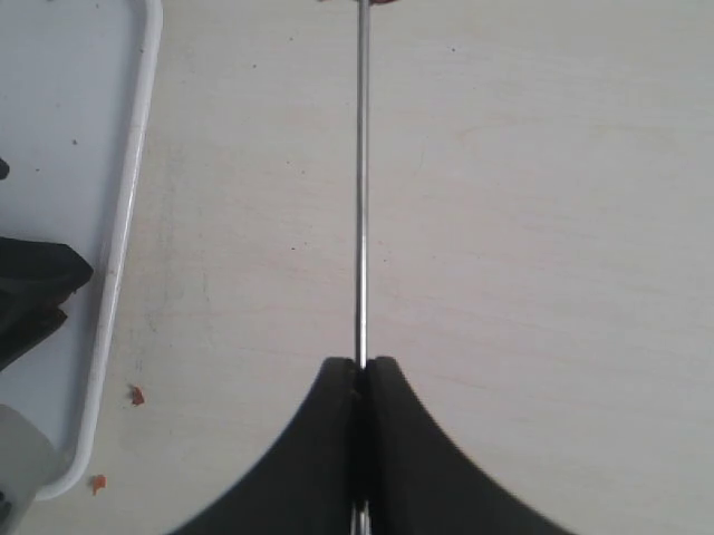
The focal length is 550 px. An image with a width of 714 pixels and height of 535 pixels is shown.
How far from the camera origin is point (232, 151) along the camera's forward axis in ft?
0.831

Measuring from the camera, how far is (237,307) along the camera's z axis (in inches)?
9.93

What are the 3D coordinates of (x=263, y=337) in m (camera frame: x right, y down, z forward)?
(-0.041, 0.042, 0.249)

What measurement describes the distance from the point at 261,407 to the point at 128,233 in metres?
0.102

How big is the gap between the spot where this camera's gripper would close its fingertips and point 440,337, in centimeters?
11.7

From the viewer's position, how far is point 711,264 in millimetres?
210

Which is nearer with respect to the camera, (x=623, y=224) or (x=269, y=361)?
(x=623, y=224)

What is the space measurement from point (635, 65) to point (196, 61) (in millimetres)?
188

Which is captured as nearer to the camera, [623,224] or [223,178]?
[623,224]

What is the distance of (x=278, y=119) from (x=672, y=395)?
19.7cm

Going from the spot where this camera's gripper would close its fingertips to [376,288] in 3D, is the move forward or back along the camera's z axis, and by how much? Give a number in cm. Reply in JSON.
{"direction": "forward", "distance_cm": 11.8}

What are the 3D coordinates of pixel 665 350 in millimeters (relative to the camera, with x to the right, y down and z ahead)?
(119, 41, 214)

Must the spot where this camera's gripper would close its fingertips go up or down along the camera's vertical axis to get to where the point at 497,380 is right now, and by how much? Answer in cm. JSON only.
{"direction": "down", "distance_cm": 2.2}

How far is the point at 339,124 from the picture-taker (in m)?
0.242

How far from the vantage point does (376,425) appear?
9.0cm

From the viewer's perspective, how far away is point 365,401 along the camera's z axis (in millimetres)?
103

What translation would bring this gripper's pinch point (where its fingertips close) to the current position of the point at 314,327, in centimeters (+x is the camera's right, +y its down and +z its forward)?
(-2.0, 0.3, 12.4)

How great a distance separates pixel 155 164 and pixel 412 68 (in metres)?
0.127

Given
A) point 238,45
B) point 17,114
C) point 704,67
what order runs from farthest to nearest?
point 17,114 → point 238,45 → point 704,67

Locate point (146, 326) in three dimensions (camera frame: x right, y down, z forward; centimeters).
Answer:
(-9.9, 3.8, 26.2)

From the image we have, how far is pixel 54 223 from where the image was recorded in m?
0.271

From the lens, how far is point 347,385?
0.331 feet

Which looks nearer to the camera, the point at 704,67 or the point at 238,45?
the point at 704,67

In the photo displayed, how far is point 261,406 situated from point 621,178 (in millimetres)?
180

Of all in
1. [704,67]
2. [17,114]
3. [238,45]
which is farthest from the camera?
[17,114]

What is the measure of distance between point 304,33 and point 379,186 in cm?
7.7

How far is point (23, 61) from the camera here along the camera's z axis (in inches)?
10.89
